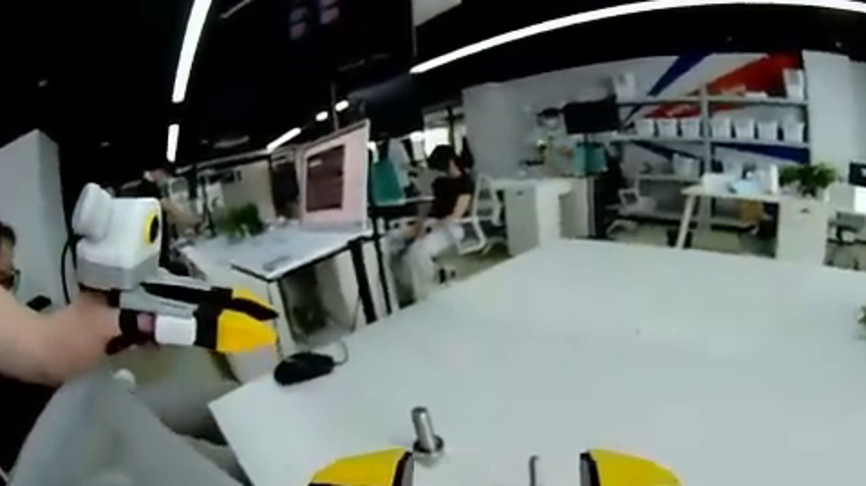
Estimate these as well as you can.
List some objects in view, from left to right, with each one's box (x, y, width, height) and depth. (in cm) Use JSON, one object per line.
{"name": "white desk", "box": [183, 226, 211, 155], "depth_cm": 216.6}
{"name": "green potted plant", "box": [215, 204, 49, 34], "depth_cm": 265.1}
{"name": "black computer mouse", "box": [275, 352, 61, 33], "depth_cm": 57.2}
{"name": "computer monitor", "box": [298, 121, 73, 105], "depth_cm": 86.8}
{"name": "metal bolt", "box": [410, 407, 35, 56], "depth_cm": 38.4}
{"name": "white office chair", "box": [452, 175, 54, 80], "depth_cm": 410.9}
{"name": "white desk", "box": [492, 177, 99, 80], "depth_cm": 378.6}
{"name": "white cabinet", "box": [504, 181, 64, 76], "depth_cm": 380.1}
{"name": "computer monitor", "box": [562, 98, 58, 36], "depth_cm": 394.3}
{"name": "white cabinet", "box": [776, 199, 54, 67], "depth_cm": 208.8}

